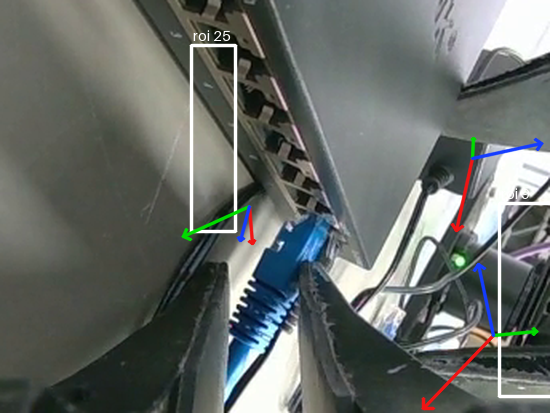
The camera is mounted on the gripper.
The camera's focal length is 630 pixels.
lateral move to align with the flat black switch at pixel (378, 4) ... right 1.9 cm
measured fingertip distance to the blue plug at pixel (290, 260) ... 0.9 cm
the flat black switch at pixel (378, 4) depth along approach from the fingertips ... 0.8 cm
